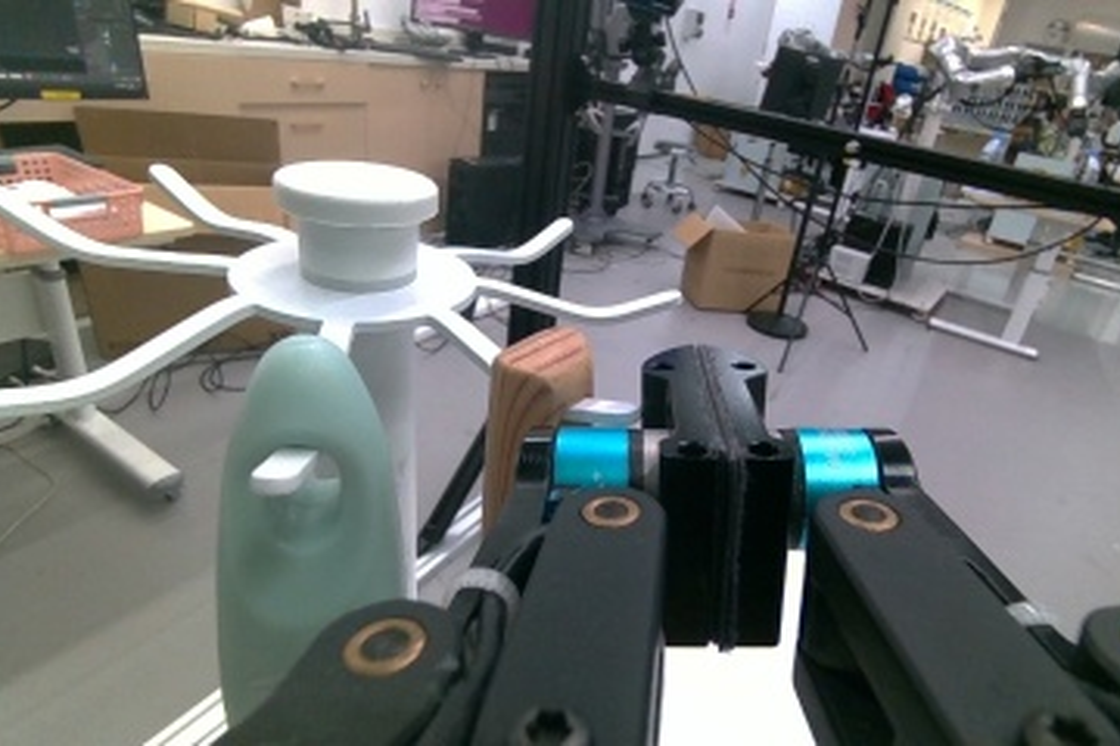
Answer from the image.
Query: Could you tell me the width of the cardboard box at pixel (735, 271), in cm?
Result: 46.0
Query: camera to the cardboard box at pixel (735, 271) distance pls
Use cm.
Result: 302.6
